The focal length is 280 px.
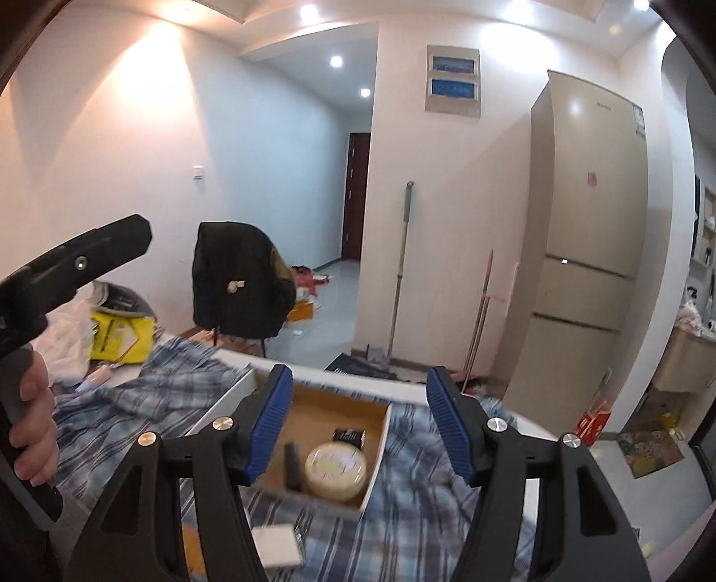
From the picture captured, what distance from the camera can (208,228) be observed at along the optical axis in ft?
4.471

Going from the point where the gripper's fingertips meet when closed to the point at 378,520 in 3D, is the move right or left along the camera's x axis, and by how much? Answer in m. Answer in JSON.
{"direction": "right", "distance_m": 0.024}

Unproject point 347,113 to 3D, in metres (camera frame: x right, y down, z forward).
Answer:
(-0.153, -2.929, 3.625)

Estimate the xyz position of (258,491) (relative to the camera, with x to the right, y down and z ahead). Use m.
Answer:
(-0.122, 0.238, 0.263)

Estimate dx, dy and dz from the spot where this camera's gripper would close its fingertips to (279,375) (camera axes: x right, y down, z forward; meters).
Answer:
(-0.033, -0.005, -0.023)

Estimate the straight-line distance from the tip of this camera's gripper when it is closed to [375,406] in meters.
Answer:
0.295

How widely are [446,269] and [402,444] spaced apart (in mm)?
1315

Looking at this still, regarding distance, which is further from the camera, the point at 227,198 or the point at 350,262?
the point at 350,262

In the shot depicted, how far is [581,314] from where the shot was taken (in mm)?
884

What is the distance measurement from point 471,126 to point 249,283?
5.043 ft

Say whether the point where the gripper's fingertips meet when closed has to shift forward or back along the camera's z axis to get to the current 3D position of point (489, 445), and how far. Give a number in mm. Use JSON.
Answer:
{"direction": "back", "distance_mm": 61}

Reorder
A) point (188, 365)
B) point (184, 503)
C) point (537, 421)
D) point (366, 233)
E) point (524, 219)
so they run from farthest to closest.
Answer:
point (366, 233) > point (524, 219) > point (537, 421) > point (188, 365) > point (184, 503)

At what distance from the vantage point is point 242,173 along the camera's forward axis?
214.8 cm

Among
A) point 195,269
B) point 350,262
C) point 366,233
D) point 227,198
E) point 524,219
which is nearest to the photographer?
point 524,219

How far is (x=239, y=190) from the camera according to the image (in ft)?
7.132

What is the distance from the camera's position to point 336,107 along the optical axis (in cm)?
334.6

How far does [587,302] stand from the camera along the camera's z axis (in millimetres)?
861

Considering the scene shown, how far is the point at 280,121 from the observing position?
7.826 ft

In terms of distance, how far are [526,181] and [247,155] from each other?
225.0cm

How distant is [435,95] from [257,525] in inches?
72.94

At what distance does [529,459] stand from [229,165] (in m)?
2.518

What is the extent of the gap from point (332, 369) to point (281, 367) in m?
1.678

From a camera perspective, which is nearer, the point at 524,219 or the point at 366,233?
the point at 524,219

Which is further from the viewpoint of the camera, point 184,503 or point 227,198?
point 227,198

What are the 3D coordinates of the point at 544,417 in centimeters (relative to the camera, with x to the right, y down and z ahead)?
(96.2, 60.8, 106.8)

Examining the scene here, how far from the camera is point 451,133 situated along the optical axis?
50.69 inches

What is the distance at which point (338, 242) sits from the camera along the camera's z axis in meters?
4.507
